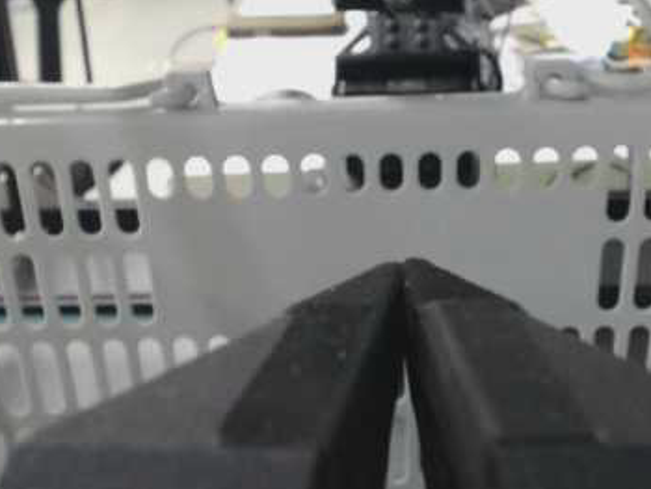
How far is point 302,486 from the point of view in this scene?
8.2 cm

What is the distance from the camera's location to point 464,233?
469 mm

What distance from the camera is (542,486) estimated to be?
8.1 centimetres

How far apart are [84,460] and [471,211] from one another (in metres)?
0.388

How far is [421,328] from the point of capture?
0.128m

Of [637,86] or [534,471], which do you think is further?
[637,86]

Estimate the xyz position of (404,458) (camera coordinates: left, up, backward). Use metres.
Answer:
(-0.033, -0.091, -0.510)

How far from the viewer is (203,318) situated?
1.597 feet

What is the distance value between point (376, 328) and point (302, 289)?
359mm

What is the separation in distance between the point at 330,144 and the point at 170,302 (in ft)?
0.306

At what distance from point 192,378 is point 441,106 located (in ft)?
1.157

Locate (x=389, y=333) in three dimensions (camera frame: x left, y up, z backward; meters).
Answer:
(-0.007, -0.010, -0.130)

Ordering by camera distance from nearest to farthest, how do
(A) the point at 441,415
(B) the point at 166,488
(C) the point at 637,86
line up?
(B) the point at 166,488
(A) the point at 441,415
(C) the point at 637,86

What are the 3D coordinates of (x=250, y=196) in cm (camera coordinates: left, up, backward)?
(2.9, 1.9, -46.6)

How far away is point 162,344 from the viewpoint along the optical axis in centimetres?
49.1

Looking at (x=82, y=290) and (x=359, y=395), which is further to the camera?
(x=82, y=290)

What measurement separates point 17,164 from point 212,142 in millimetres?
75

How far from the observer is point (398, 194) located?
1.518ft

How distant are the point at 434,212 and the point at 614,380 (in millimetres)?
366

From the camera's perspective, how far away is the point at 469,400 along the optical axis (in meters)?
0.097

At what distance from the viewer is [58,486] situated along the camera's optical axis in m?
0.082

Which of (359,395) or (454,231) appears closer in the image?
(359,395)

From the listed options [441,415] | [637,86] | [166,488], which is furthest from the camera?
[637,86]
